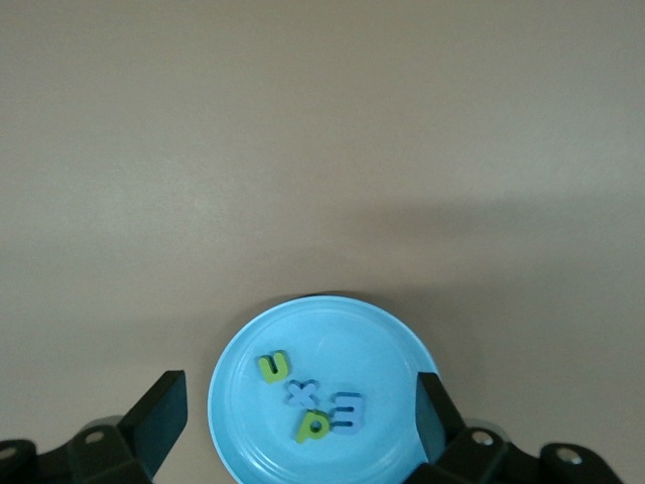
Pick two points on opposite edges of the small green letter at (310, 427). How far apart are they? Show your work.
Actual size ≈ 2.4 cm
Edges: (301, 424), (327, 433)
Apparent size = √((327 - 301)² + (433 - 424)²) = 28 px
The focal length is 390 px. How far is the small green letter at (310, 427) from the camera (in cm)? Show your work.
Depth = focal length × actual size / apparent size = 390 × 2.4 / 28 = 33.4 cm
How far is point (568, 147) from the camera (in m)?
0.335
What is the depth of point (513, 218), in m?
0.341
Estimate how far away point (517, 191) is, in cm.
33.9
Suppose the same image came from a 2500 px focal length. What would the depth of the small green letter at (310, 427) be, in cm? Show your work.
Depth = focal length × actual size / apparent size = 2500 × 2.4 / 28 = 214.3 cm
